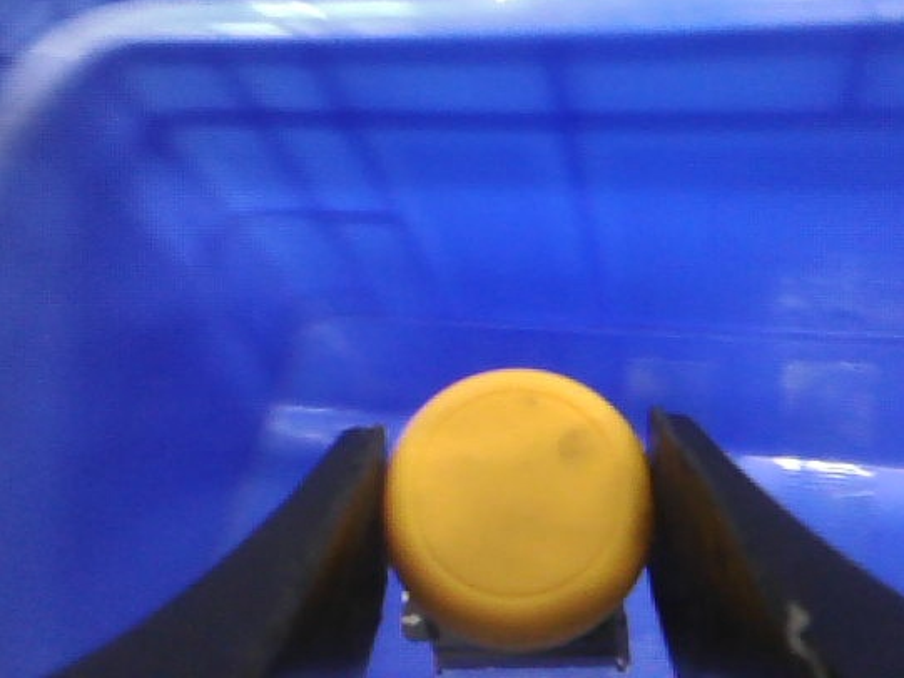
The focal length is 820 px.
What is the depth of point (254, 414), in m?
0.312
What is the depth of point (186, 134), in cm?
23.7
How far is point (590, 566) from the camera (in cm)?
9.3
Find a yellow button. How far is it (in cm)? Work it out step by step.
Location: (518, 495)
Endpoints: (385, 510), (650, 510)
Size in pixels = 650 - 385 = 265 px
Actual size ≈ 3.2 cm
Depth = focal length · actual size / size in pixels = 820 · 3.2 / 265 = 9.9 cm
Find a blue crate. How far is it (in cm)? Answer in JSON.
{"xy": [742, 206], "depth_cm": 22.4}
